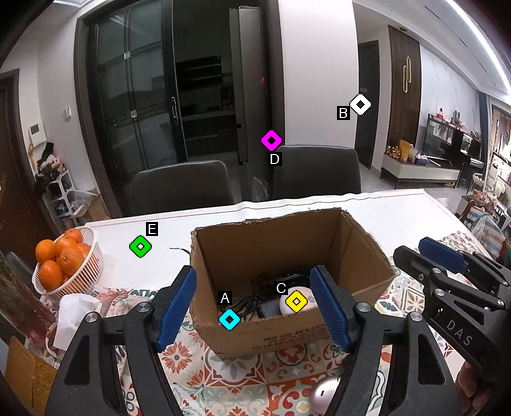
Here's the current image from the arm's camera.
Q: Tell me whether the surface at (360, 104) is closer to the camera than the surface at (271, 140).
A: no
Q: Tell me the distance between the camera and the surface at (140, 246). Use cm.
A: 45.9
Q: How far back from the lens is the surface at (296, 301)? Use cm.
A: 26.6
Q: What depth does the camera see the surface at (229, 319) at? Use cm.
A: 28.9
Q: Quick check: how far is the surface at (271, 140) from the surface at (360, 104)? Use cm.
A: 234.6
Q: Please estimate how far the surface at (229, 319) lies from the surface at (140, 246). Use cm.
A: 32.5
